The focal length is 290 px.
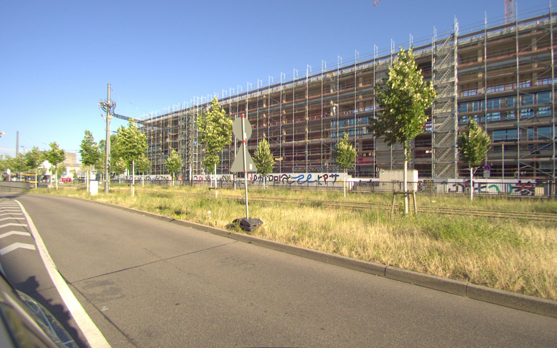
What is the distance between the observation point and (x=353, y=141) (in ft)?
160

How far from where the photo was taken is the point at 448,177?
35760 millimetres

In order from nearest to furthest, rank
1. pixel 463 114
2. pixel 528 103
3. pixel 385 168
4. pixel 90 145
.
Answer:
pixel 90 145, pixel 528 103, pixel 463 114, pixel 385 168

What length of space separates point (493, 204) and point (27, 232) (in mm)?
22134

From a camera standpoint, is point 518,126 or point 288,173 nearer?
point 518,126

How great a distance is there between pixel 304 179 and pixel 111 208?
3444cm

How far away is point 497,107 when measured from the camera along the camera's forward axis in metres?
34.7

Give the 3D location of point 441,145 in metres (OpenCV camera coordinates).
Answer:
(23.16, -3.76, 40.12)

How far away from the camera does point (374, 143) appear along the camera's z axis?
2072 inches

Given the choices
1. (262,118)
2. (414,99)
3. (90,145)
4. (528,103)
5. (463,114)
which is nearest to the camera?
(414,99)

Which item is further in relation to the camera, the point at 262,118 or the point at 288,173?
the point at 262,118

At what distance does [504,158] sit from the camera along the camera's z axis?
3430 cm

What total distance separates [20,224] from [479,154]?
25781 mm

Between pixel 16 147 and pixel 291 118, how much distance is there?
52530 millimetres

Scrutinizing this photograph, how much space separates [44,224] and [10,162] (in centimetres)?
6176

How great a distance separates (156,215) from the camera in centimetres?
1054

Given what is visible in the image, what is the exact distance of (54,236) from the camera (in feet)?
23.9

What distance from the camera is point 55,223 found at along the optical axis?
30.8ft

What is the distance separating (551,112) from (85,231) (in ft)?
148

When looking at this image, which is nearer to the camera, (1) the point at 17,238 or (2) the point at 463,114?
(1) the point at 17,238

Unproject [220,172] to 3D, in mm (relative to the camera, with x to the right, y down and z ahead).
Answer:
(-12865, 6, 69908)

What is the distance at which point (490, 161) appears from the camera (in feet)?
121

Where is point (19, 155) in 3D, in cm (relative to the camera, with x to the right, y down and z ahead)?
(-4184, -285, 4750)
